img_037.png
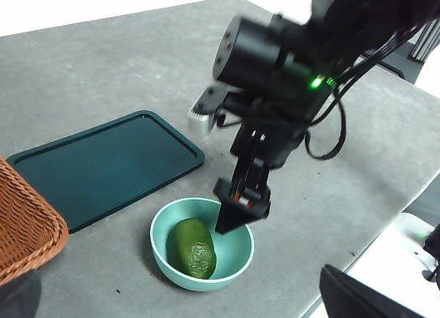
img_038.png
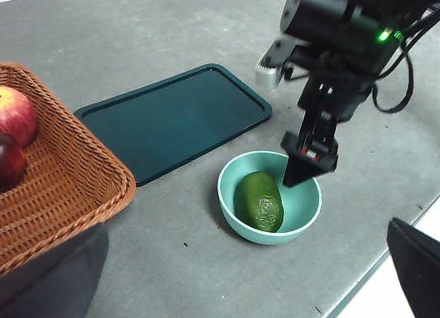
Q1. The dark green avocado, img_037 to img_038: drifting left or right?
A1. Right.

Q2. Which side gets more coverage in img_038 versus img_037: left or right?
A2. Left.

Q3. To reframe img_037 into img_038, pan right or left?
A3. Left.

